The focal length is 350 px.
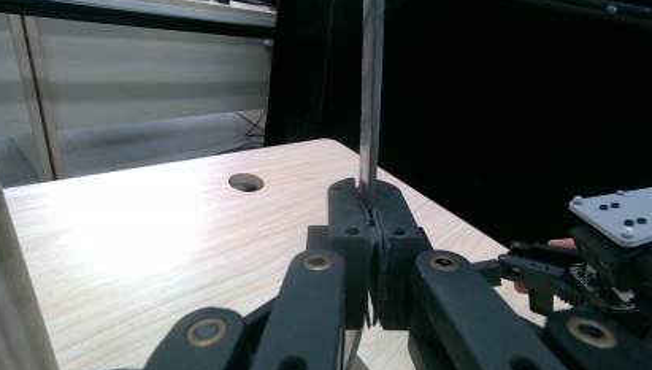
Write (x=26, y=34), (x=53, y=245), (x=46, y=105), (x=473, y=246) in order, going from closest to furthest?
(x=53, y=245), (x=473, y=246), (x=26, y=34), (x=46, y=105)

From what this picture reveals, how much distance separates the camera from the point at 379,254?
0.271 ft

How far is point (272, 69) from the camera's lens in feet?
4.28

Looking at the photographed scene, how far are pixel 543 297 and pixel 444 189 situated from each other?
97.2cm

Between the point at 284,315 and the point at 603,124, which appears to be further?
the point at 603,124

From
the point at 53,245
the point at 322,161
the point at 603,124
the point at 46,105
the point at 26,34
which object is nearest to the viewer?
the point at 53,245

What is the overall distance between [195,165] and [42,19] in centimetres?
99.3

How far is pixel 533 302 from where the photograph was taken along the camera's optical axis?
27.2 centimetres

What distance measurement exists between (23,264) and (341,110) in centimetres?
142.0

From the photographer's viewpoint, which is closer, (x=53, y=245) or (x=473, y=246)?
(x=53, y=245)

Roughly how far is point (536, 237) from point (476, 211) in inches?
7.45

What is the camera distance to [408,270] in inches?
3.10

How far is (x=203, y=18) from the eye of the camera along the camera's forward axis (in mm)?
1014

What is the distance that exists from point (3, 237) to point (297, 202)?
387mm

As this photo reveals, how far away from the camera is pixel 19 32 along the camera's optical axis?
3.341 feet

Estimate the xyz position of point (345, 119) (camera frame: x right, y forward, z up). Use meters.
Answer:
(0.081, 1.468, 0.277)

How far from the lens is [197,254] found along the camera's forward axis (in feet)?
1.16

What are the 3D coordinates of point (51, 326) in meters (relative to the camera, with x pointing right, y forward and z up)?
(-0.206, 0.258, -0.106)

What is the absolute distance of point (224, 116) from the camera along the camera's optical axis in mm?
2129

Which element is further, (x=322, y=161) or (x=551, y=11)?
(x=551, y=11)

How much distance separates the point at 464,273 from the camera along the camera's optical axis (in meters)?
0.07

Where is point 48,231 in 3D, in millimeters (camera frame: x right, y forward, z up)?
(-270, 334, -45)

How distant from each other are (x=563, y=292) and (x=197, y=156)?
1.65 m
